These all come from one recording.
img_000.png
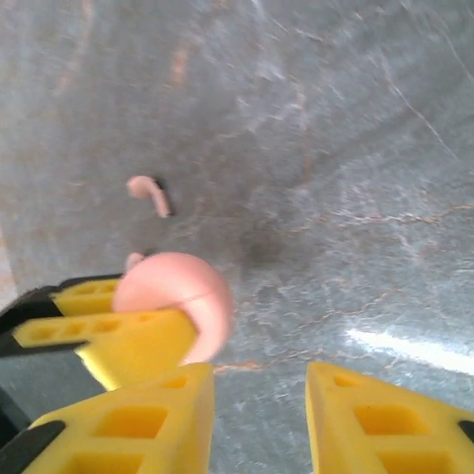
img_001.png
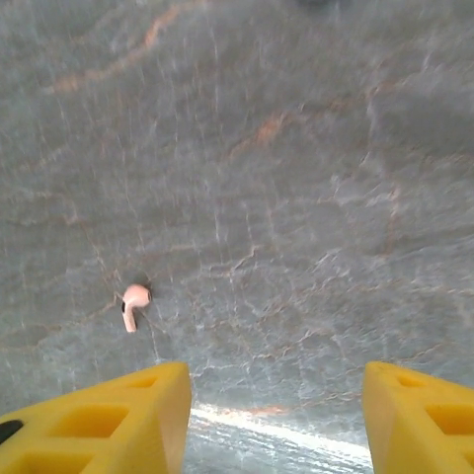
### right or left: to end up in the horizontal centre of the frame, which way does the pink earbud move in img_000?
right

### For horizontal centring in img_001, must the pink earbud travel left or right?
right

